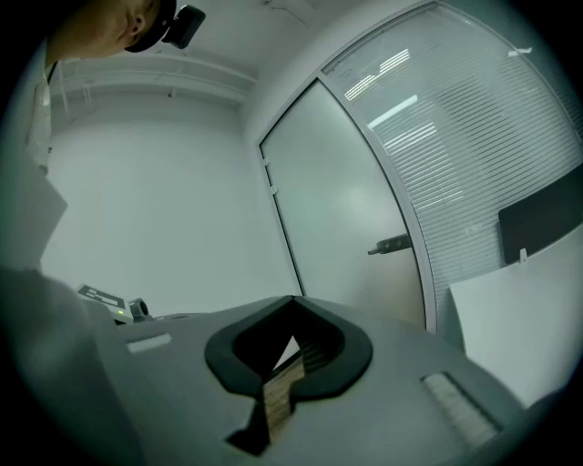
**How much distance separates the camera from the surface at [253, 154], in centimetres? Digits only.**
141.8

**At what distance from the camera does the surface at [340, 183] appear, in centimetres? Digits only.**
78.4

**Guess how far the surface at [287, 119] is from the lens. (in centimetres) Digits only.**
103.0

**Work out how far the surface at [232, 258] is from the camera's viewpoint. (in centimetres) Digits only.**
108.2

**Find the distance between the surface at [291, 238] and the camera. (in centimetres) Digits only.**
113.7

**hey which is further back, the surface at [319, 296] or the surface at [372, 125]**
surface at [319, 296]

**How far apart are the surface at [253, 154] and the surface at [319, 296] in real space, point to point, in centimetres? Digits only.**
157.6

